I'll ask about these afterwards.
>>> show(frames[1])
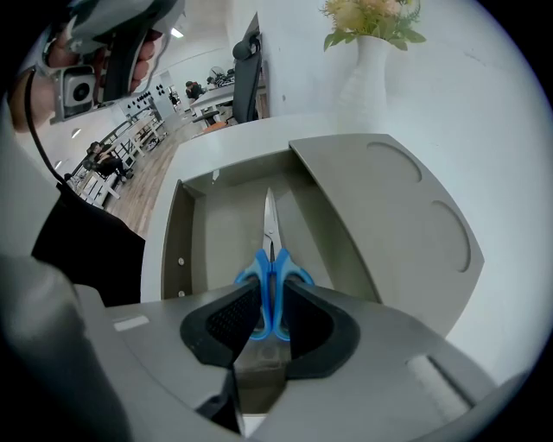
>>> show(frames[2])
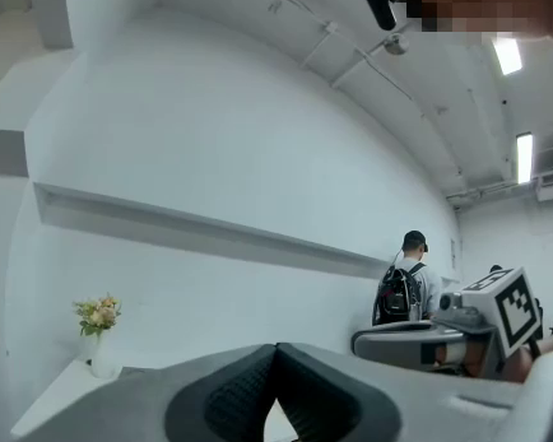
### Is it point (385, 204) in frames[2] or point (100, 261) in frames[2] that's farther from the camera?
Comparing how far point (385, 204) in frames[2] and point (100, 261) in frames[2] are from the camera, the farther is point (385, 204) in frames[2].

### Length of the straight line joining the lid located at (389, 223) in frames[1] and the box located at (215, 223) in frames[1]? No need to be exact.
In the real scene, the lid located at (389, 223) in frames[1] and the box located at (215, 223) in frames[1] are separated by 7 in, point to point.

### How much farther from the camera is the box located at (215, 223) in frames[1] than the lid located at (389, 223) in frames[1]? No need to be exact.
The front-to-back separation from the lid located at (389, 223) in frames[1] back to the box located at (215, 223) in frames[1] is 3 in.

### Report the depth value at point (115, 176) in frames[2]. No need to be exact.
Point (115, 176) in frames[2] lies at roughly 27 in from the camera.

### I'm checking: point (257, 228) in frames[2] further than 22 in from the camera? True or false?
True

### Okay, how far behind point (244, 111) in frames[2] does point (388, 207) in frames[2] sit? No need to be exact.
The distance from the camera to point (388, 207) in frames[2] exceeds that to point (244, 111) in frames[2] by 24 in.

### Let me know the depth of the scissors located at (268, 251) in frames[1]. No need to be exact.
The scissors located at (268, 251) in frames[1] appears at a camera distance of 5 in.

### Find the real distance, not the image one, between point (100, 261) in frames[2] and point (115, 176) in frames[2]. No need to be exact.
Measured in 3D, the distance from point (100, 261) in frames[2] to point (115, 176) in frames[2] is 16 in.

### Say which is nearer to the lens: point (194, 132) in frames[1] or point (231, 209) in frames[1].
Between point (231, 209) in frames[1] and point (194, 132) in frames[1], the nearer to the camera turns out to be point (231, 209) in frames[1].

